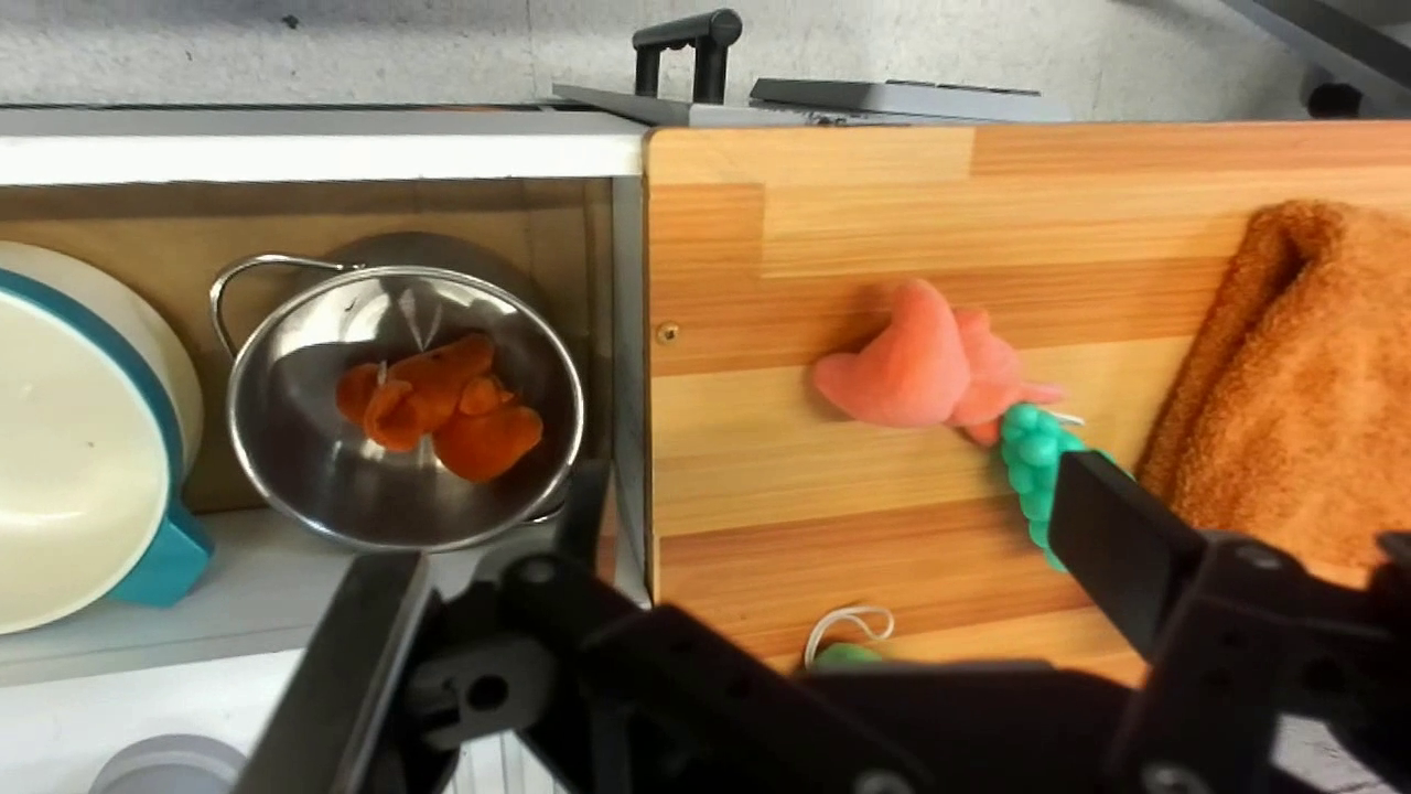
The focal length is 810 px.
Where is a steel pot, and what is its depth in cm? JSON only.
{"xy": [375, 511], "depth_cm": 31.5}
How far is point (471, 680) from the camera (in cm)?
11.0
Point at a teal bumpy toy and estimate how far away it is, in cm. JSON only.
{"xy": [1036, 439], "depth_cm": 27.6}
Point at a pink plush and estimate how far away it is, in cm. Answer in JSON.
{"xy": [933, 373], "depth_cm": 24.1}
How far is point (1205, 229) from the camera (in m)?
0.291
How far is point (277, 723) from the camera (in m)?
0.084
